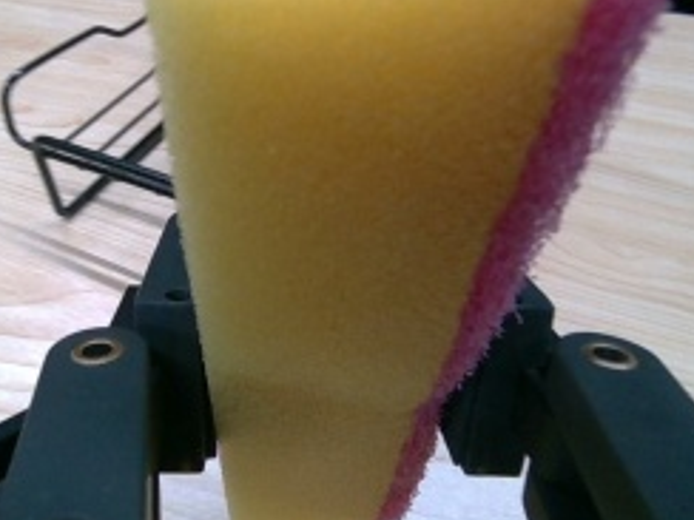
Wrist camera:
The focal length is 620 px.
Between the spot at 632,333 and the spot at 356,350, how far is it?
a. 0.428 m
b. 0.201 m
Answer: b
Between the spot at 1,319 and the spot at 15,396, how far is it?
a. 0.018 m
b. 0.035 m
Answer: b
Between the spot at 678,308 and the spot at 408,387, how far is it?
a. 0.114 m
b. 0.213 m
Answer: b
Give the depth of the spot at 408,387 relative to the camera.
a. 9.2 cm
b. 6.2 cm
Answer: b
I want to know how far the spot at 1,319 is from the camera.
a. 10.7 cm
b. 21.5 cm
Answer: b
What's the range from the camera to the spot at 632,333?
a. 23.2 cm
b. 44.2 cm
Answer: a
